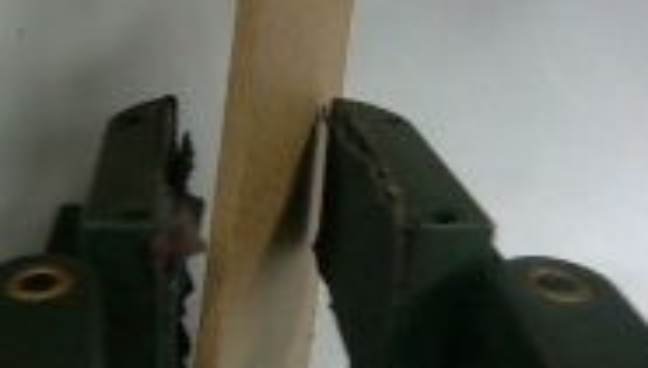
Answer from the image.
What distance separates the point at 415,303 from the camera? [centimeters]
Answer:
7.7 centimeters
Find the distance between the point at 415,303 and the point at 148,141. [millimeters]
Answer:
38 millimeters
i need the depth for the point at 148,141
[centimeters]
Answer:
9.3 centimeters
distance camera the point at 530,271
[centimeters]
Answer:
7.4 centimeters
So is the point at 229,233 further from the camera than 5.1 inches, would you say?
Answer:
no
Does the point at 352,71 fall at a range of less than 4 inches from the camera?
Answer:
no
